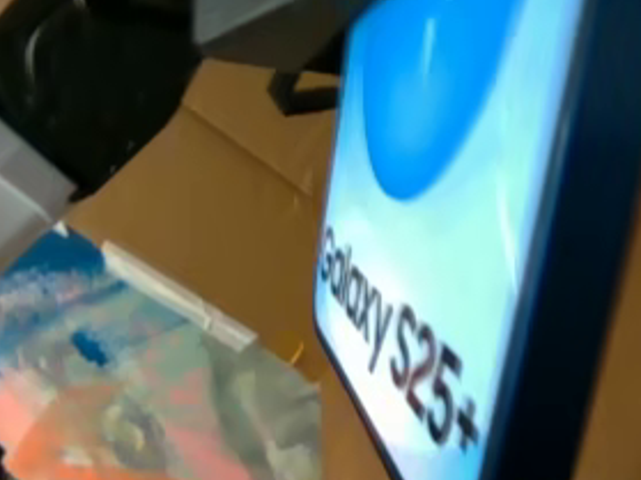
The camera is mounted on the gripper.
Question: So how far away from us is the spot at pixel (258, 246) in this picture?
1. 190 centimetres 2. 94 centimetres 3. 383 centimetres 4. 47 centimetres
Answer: 2.

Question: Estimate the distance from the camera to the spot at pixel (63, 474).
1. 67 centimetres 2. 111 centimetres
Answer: 2.

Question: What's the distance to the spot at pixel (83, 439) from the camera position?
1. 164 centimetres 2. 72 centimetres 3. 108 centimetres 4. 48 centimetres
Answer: 3.

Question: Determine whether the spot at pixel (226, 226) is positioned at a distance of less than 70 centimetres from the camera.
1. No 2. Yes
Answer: 1.

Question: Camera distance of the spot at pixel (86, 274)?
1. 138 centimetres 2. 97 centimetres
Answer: 2.

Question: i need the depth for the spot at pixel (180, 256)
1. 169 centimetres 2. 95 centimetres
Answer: 2.

